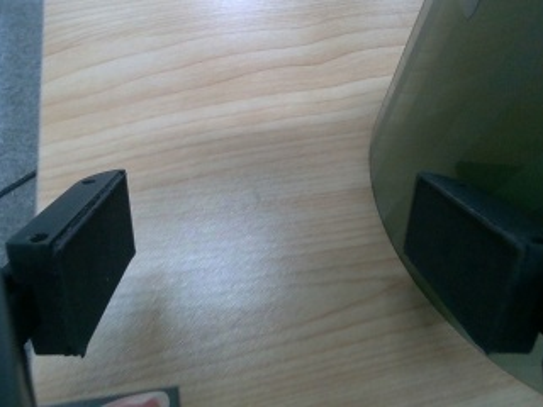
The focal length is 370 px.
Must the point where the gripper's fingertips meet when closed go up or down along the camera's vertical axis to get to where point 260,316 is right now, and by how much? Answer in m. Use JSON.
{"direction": "down", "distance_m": 0.041}

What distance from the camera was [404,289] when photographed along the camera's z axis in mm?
130

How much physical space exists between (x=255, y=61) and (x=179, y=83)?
38 mm

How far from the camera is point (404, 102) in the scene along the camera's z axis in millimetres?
109

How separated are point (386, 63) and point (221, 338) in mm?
149

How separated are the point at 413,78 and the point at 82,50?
0.482 ft

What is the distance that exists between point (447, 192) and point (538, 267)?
25 mm

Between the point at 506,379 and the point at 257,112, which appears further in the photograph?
the point at 257,112

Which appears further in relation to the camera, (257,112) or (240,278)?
(257,112)

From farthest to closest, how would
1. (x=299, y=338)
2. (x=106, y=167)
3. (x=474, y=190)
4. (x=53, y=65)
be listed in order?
(x=53, y=65)
(x=106, y=167)
(x=299, y=338)
(x=474, y=190)

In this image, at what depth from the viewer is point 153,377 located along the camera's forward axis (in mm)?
107

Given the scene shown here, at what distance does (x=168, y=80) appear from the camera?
6.41 inches

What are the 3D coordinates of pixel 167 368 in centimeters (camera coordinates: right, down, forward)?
(-3.2, 5.0, 10.9)

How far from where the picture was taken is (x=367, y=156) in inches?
6.06

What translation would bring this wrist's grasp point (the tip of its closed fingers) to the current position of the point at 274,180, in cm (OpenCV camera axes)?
(0.3, -0.4, 3.6)

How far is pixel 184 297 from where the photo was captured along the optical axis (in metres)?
0.120

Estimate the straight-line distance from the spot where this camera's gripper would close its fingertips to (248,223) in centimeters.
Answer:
3.0

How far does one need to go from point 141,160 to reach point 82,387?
81 mm

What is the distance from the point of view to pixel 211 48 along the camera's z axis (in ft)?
0.576

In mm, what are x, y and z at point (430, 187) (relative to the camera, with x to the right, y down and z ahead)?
(40, -4, 95)

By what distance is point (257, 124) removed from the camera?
0.513 feet

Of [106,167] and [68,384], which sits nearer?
[68,384]

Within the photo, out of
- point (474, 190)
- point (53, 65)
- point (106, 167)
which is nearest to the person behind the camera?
point (474, 190)

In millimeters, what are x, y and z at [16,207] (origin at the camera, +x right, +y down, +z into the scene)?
(-604, 10, 831)

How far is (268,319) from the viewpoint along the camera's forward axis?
119 millimetres

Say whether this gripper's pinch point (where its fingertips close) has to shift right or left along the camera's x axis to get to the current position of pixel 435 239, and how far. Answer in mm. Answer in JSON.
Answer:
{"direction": "right", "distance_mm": 43}

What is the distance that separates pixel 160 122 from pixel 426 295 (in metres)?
0.121
